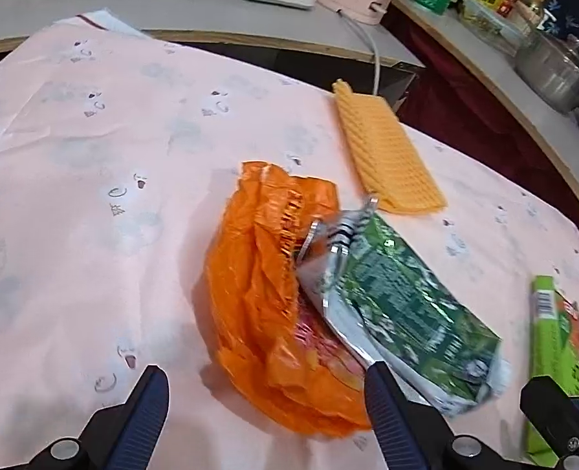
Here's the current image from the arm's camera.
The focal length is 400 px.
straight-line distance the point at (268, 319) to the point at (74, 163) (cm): 15.0
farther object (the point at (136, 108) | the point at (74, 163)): point at (136, 108)
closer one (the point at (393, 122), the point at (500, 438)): point at (500, 438)
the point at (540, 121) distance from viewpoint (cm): 53.5
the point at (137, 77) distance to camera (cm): 28.1
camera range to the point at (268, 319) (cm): 16.8
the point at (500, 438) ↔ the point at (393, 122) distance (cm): 26.5
